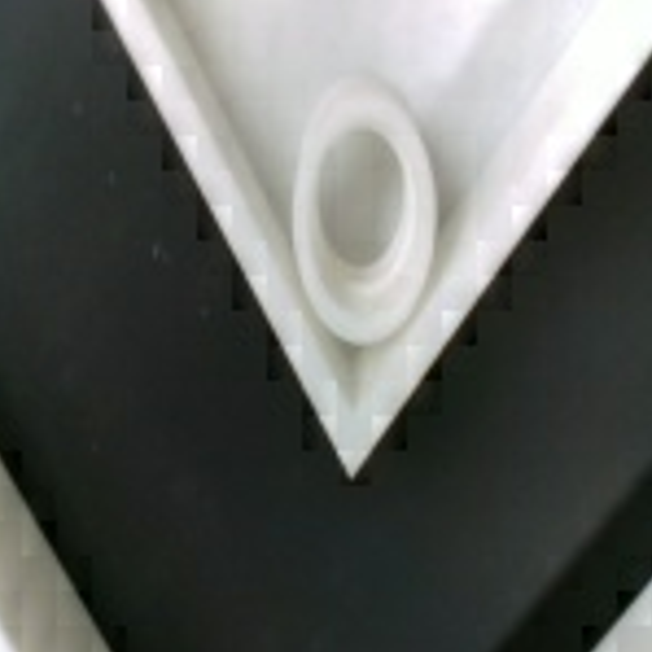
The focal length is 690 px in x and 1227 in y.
Kindly provide the distance between the spot at pixel (409, 601) and the round socket at pixel (365, 207). (Unit: mm) Reply in plain English. Estimated: 68 millimeters.
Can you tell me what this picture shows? A blurry close-up shows a pale, ring-like piece in the pointed corner of a white, raised-edged object, with a dark surface around it.
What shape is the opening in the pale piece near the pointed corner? Oval
Compared with the spot at pixel (124, 28), is the round socket at pixel (365, 207) closer to the camera? Yes or no? no
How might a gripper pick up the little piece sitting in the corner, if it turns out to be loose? Gently pinch its rim from above.
